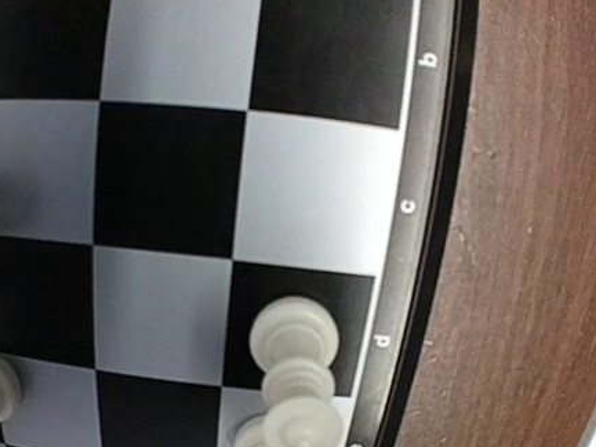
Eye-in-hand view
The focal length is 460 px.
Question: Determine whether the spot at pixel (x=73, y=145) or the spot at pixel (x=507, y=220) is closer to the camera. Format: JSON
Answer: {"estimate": "spot at pixel (x=73, y=145)"}

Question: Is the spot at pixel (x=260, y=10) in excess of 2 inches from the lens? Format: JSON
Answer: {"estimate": true}

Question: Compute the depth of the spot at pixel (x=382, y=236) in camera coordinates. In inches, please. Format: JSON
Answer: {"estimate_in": 3.9}

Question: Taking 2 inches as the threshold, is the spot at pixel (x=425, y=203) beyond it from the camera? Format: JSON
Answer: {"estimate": true}

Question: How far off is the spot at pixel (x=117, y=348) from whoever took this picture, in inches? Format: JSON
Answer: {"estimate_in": 4.0}

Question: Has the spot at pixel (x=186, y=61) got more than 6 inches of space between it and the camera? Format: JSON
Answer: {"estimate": false}

